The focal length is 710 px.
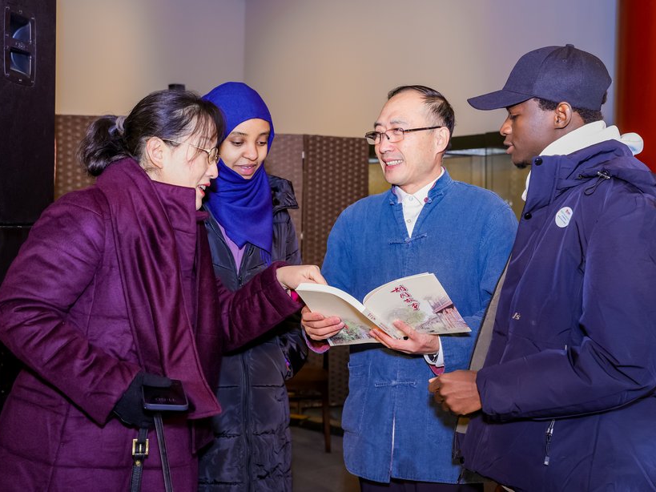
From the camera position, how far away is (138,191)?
5.55 ft

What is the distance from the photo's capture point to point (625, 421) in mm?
1432

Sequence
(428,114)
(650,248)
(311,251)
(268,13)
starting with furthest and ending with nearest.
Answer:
(268,13)
(311,251)
(428,114)
(650,248)

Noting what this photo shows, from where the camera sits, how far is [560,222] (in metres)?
1.49

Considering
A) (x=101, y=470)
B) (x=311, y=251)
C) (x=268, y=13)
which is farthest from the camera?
(x=268, y=13)

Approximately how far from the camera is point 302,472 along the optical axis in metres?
4.67

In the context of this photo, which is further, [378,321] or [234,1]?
[234,1]

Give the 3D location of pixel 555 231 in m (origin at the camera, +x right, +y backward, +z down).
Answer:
(0.48, -1.50, -0.03)

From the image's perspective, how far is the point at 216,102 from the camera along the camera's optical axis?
253 cm

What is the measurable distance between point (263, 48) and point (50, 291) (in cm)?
684

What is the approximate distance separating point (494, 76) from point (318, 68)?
235cm

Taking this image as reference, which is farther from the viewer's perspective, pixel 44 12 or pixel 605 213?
pixel 44 12

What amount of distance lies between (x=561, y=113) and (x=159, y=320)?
3.47ft

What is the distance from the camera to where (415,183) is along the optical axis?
7.01 feet

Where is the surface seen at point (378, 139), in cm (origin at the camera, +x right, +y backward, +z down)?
(15, -217, -33)

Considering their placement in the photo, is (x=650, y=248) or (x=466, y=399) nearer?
(x=650, y=248)

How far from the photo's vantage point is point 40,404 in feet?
5.30

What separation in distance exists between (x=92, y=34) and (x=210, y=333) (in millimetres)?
5655

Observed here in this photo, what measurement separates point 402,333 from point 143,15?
634 cm

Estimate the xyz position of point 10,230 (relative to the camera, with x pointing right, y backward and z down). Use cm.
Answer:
(-96, -217, -5)

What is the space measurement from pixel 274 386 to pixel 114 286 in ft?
2.86

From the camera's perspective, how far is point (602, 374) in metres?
1.36

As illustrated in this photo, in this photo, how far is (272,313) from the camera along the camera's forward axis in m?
2.10
